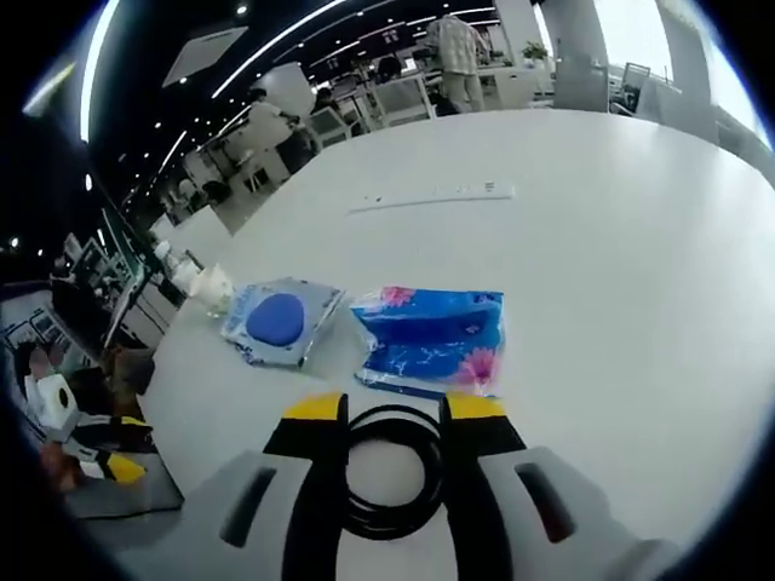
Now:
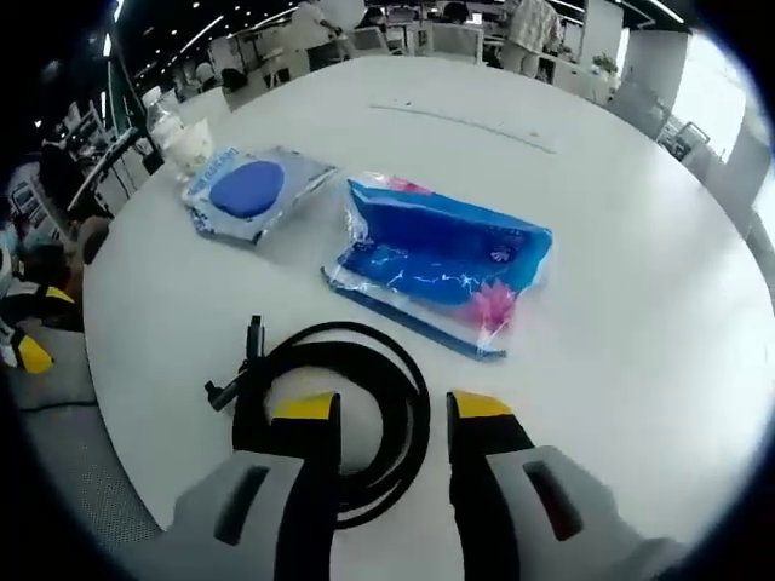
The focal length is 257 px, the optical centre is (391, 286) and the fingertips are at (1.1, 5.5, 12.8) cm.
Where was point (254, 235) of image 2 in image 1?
[298, 361]
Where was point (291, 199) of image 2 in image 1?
[314, 326]
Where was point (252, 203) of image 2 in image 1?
[285, 333]
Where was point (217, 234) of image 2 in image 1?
[266, 363]
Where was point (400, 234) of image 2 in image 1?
[400, 335]
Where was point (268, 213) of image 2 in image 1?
[301, 341]
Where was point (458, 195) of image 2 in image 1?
[436, 286]
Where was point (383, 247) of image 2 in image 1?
[392, 347]
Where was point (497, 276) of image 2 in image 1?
[474, 345]
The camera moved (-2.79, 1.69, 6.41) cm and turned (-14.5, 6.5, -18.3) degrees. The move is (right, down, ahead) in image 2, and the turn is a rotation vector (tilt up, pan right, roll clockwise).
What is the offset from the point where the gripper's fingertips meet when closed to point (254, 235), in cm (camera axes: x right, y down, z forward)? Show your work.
In image 1: (298, 361)
Lens distortion: too large to triangulate
Estimated depth ≈ 17.5 cm
Right of the camera ≈ -10.5 cm
Down from the camera ≈ -4.0 cm
Offset = (right, down, depth) − fingertips = (-10.5, -4.0, 17.5) − (1.1, 5.5, 12.8) = (-11.6, -9.5, 4.7) cm
Would the fingertips close on that exact spot? no
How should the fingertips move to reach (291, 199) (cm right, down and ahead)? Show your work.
In image 1: (314, 326)
Lens distortion: too large to triangulate
Estimated depth ≈ 19.4 cm
Right of the camera ≈ -8.4 cm
Down from the camera ≈ -7.4 cm
Offset = (right, down, depth) − fingertips = (-8.4, -7.4, 19.4) − (1.1, 5.5, 12.8) = (-9.5, -12.9, 6.6) cm
Would the fingertips close on that exact spot? no
